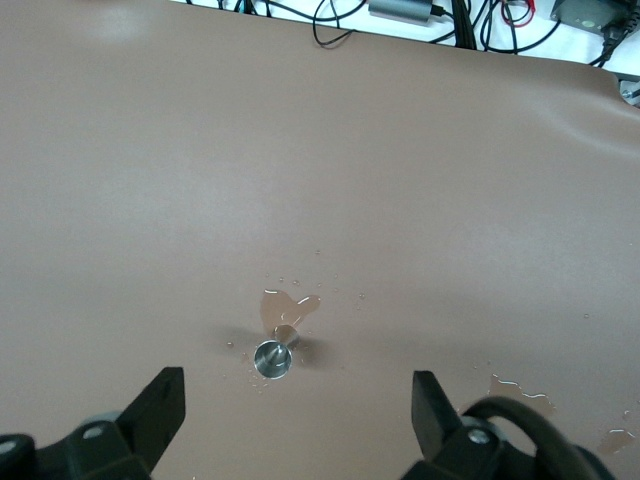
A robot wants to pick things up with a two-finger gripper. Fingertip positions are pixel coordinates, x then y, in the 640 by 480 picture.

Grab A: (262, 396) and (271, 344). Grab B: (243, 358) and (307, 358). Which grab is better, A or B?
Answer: B

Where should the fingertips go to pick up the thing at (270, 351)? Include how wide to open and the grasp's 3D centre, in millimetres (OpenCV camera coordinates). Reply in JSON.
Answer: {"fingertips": [[253, 342], [298, 366]], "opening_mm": 67, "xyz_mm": [-63, 146, 514]}

